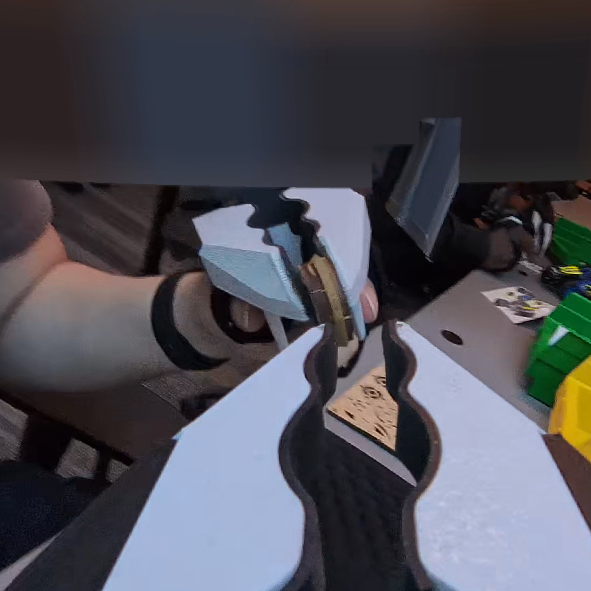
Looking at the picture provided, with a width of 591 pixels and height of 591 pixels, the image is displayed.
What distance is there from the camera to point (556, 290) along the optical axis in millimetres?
1155

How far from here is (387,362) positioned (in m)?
0.123

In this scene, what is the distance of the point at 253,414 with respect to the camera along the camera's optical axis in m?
0.100

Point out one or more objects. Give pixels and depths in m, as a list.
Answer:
- counter (484, 323): 0.847 m
- stacked wooden discs (329, 297): 0.164 m

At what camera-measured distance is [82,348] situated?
408 mm

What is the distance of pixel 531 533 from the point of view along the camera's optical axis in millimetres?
69

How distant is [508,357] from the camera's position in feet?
2.471

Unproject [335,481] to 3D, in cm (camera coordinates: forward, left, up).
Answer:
(37.8, -3.0, -13.3)

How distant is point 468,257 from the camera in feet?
3.548

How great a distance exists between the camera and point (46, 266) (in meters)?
0.433

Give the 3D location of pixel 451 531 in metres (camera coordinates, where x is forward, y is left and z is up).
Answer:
(0.071, -0.022, -0.033)
